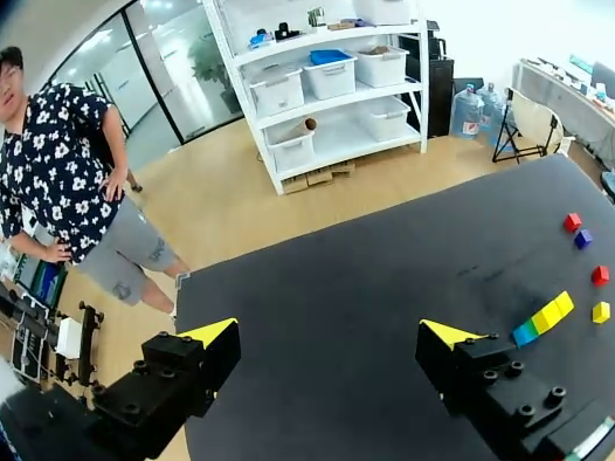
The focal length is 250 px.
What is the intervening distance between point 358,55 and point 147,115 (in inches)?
102.14

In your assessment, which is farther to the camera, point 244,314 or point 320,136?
point 320,136

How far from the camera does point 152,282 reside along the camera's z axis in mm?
915

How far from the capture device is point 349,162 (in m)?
1.680

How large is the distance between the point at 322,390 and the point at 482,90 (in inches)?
92.58

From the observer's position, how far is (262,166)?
1.944 metres

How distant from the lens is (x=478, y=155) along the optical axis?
4.943 feet

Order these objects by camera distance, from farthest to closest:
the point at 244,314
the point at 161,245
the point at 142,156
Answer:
the point at 142,156 > the point at 161,245 > the point at 244,314

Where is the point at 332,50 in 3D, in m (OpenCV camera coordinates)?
(0.135, -1.140, 1.254)

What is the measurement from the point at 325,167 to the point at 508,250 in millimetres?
1437

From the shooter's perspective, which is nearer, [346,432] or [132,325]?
[346,432]

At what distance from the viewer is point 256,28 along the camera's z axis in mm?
1182

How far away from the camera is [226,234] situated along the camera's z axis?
156.0 centimetres

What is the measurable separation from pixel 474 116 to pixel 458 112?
0.432ft

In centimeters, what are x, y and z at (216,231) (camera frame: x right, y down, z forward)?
(-62.0, 0.3, 160.4)

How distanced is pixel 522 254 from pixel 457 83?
1.996 metres

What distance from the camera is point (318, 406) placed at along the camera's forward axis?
0.911 ft

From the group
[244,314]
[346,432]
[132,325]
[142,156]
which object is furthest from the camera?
[142,156]

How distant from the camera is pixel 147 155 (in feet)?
8.843

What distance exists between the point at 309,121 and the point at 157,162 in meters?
2.386

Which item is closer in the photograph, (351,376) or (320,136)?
(351,376)

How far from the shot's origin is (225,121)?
2697 millimetres

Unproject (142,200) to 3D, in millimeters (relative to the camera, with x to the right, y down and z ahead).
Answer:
(-1759, -316, 2168)
